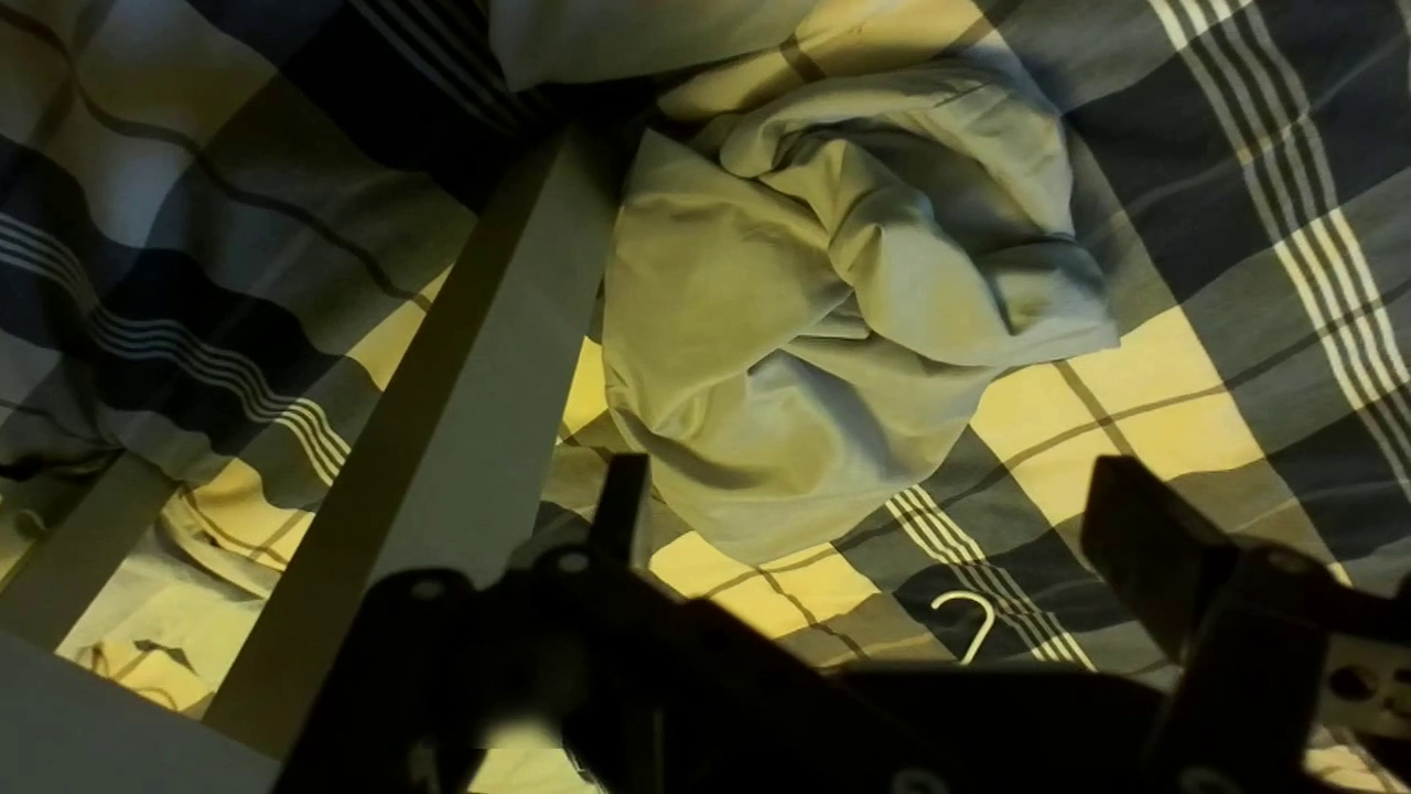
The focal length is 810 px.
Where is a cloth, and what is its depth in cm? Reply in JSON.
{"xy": [850, 268], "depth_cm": 39.3}
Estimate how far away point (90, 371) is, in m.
0.565
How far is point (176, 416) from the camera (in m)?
0.594
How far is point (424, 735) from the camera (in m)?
0.084
